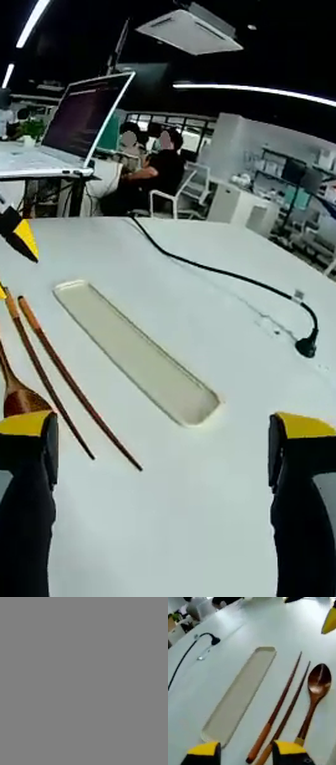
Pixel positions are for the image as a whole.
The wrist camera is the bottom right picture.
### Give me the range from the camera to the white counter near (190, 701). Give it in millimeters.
~263 millimeters

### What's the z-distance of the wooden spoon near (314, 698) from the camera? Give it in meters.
~0.164 meters

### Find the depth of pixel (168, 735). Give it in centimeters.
~21.1 centimeters

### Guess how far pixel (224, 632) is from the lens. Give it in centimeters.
~48.8 centimeters

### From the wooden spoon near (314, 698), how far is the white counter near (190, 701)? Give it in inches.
~10.0 inches

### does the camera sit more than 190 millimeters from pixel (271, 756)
no

